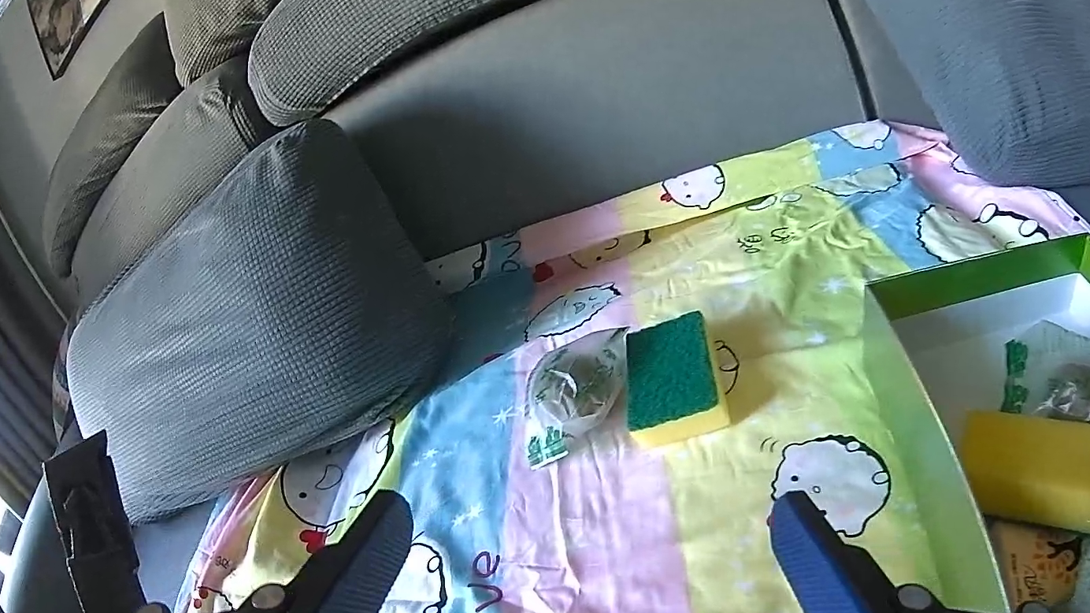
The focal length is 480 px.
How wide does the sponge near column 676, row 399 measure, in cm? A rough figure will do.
about 6 centimetres
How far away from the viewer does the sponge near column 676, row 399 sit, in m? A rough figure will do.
about 0.30 metres
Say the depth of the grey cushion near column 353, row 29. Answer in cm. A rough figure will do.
about 40 centimetres
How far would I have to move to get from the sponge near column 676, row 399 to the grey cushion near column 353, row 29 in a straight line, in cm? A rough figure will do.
about 53 centimetres
